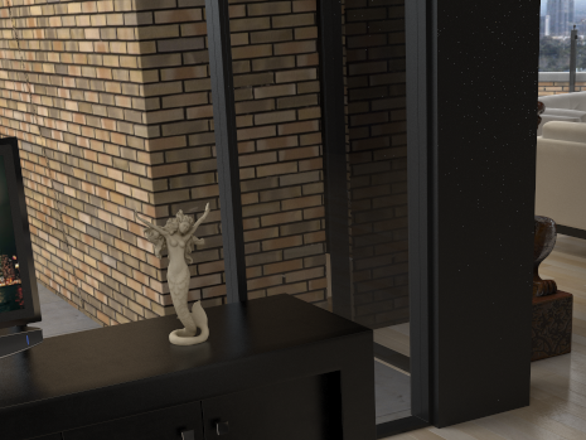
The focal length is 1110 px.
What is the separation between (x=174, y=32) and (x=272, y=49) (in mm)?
390

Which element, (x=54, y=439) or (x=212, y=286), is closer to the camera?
(x=54, y=439)

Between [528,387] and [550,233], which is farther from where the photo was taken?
[550,233]

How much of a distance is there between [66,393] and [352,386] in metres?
0.98

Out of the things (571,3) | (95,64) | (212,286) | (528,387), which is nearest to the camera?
(95,64)

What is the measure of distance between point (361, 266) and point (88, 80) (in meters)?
1.33

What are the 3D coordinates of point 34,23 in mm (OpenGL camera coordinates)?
(-851, 636, -3795)

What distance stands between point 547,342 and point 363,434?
2.12m

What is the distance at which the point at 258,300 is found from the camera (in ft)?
13.4

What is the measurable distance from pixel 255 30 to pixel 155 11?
0.39 metres

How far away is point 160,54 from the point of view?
4.02 meters

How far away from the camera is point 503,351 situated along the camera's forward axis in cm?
482

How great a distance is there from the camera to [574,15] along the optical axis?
9.93 metres

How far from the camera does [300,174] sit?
435 centimetres

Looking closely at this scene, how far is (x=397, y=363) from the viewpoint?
4.69 metres

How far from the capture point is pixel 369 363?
3.67 m

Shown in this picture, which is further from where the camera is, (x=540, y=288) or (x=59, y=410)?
(x=540, y=288)

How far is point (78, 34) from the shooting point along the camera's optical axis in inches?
152

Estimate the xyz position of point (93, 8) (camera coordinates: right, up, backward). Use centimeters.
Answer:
(-67, 70, -389)

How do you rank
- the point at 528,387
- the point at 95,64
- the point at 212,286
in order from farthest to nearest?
the point at 528,387
the point at 212,286
the point at 95,64

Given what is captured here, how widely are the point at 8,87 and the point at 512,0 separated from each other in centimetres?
199

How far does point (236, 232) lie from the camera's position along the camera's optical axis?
4.19m

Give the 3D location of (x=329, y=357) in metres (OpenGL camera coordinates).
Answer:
(0.12, -0.44, -3.59)
